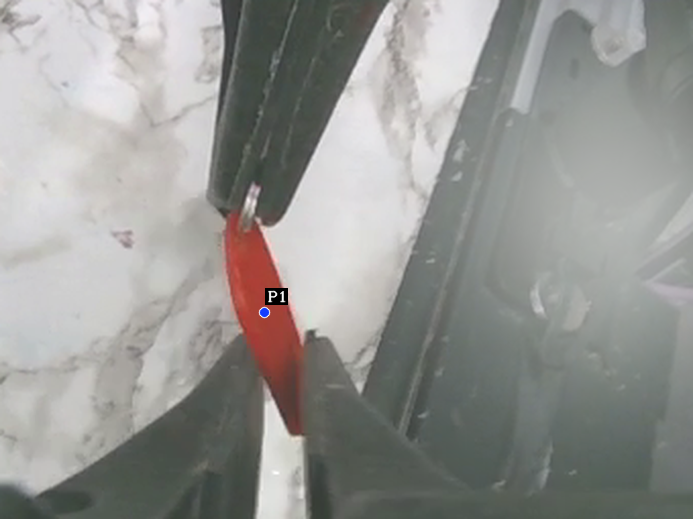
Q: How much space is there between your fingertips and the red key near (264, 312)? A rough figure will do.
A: 0.02 meters
